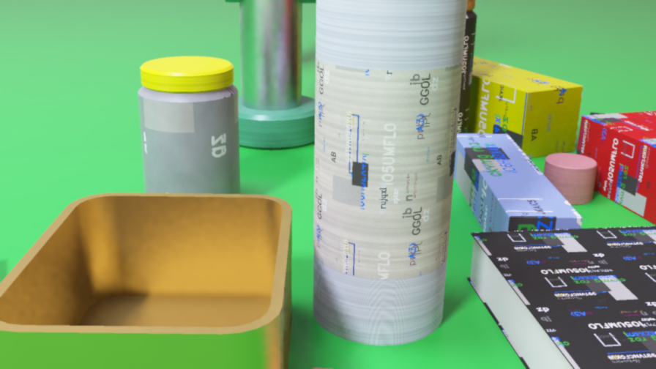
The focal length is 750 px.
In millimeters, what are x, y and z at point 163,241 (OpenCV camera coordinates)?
(-95, 33, 435)

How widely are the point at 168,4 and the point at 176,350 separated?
5.485 feet

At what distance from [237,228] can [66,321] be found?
10.5cm

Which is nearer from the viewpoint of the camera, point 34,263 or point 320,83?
point 34,263

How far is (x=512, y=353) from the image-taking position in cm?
40.1

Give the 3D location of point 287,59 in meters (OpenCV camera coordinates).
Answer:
(-0.039, -0.121, 0.728)

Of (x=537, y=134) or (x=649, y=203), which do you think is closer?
(x=649, y=203)

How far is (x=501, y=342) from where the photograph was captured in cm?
41.1

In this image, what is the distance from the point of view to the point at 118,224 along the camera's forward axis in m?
0.431

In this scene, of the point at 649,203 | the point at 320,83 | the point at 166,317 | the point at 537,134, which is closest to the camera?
the point at 320,83

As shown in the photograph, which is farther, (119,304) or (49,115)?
(49,115)

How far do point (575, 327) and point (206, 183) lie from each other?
0.291 m

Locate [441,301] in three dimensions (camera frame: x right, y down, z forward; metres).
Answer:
(0.064, 0.066, 0.421)

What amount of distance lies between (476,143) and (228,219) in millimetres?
278

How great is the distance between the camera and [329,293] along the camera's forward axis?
1.345 feet

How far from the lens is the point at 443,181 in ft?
1.273

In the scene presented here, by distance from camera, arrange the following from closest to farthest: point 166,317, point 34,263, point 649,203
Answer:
1. point 34,263
2. point 166,317
3. point 649,203

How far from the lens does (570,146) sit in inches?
29.23

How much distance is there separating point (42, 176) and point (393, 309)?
1.271 feet

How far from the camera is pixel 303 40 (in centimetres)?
136.6

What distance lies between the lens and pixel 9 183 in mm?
634

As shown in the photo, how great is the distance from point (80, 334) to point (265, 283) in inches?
6.55

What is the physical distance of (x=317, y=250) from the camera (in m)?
0.414
